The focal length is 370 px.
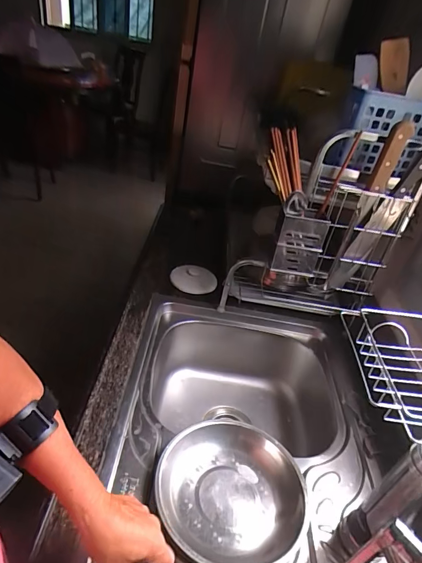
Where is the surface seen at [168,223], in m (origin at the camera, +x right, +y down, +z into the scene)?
(-0.144, -0.189, 1.267)

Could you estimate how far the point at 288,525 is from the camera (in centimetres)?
46.8

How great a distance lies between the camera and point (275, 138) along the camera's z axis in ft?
2.129

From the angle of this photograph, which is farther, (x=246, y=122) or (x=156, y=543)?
(x=246, y=122)

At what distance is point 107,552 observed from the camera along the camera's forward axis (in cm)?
31.6

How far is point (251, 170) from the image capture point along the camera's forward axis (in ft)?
3.940

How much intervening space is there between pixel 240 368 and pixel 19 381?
0.748 metres

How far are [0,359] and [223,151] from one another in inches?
40.58

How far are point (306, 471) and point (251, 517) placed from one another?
12.2cm

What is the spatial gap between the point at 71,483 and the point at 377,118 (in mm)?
672

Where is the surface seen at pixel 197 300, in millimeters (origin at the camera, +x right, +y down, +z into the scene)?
(-32, 48, 860)

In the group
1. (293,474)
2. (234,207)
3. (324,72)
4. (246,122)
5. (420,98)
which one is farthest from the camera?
(234,207)

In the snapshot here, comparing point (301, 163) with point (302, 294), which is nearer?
point (301, 163)

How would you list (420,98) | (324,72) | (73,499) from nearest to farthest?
1. (73,499)
2. (420,98)
3. (324,72)

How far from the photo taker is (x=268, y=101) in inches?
45.45

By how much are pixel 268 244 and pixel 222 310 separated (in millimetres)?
351

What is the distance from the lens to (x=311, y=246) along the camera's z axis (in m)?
0.665

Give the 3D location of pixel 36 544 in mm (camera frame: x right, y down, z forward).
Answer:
(-207, 312, 404)

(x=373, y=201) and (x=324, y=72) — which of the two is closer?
(x=373, y=201)

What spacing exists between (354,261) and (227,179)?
66.3 cm

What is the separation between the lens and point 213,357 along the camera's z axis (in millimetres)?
1013

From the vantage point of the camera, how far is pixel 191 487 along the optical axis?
50.8cm

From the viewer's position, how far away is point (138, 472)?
505 millimetres
